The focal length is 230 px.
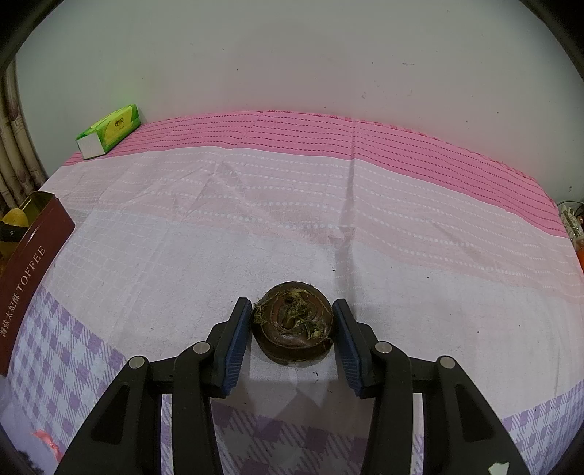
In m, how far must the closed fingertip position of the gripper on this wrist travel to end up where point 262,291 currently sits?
0.021

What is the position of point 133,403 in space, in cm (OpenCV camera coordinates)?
(-4.7, 4.7, 4.3)

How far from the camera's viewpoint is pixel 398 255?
0.148 m

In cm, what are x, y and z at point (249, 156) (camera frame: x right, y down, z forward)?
(-4.6, -10.5, 23.7)

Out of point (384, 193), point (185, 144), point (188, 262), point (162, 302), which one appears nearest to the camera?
point (162, 302)

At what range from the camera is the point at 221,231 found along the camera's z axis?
0.540ft

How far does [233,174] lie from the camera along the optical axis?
21.3 centimetres

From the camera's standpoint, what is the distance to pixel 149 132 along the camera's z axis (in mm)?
340

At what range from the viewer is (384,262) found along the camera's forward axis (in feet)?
0.470

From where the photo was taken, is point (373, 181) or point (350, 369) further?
point (373, 181)

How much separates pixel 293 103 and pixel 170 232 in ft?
0.974

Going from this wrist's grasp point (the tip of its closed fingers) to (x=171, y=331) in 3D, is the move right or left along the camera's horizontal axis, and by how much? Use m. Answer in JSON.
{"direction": "left", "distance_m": 0.072}

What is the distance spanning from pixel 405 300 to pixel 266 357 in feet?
0.298

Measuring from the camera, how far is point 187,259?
0.148m

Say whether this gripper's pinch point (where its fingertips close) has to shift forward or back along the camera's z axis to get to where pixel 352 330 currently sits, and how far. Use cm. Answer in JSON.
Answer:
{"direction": "back", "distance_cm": 4.3}

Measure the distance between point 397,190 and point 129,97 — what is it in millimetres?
567

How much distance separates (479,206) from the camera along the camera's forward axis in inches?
7.64

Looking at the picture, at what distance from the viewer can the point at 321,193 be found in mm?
191

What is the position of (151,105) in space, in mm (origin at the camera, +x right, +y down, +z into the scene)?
(-301, -310, 343)

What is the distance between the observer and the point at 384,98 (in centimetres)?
27.9

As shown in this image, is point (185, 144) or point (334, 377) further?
point (185, 144)

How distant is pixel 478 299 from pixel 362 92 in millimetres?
329

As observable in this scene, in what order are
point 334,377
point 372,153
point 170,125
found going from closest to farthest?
1. point 334,377
2. point 372,153
3. point 170,125

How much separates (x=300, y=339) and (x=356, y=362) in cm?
3.0

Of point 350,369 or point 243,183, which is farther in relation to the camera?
point 243,183

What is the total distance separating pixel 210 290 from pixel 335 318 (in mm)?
78

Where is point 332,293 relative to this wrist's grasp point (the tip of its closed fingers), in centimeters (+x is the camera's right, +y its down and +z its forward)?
(2.4, -1.0, 0.1)
